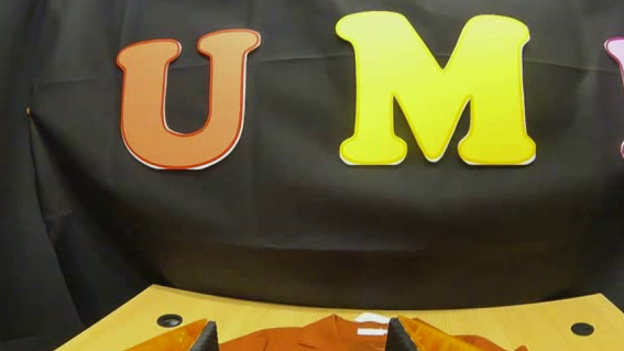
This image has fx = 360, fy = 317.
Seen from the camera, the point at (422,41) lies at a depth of 55 centimeters.
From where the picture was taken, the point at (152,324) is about 61 centimeters away.
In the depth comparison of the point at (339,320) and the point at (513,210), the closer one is the point at (513,210).
